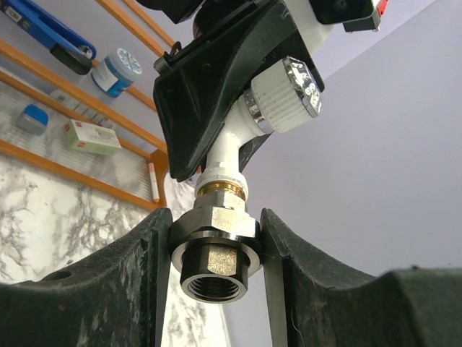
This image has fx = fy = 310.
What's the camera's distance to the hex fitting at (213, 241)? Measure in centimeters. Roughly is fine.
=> 12
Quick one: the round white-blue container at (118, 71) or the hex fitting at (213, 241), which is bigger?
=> round white-blue container
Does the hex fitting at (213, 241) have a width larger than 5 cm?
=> No
